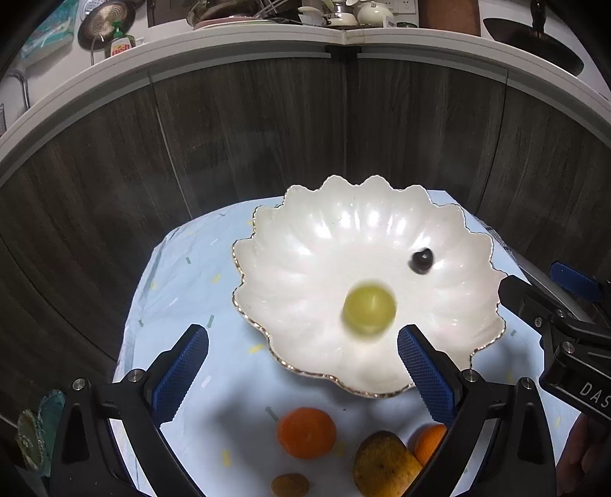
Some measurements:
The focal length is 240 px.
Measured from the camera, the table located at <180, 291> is 27.0 cm away.
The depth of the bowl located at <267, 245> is 26.0 cm.
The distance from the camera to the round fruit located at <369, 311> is 19.0 cm.
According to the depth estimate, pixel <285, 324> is 21.2 cm from the camera.
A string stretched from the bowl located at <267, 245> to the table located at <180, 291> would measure 13.1 cm.
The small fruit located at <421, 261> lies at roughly 25.5 cm from the camera.
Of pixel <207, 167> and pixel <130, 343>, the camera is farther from pixel <207, 167>.
